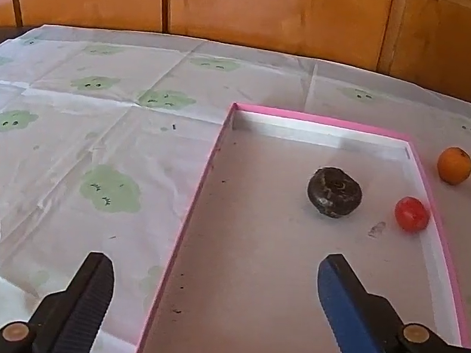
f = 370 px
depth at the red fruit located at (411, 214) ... 26.4 centimeters
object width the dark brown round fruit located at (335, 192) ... 4.3 centimeters
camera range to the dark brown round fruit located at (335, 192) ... 27.5 centimeters
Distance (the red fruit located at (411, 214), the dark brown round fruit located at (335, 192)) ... 6.9 centimeters
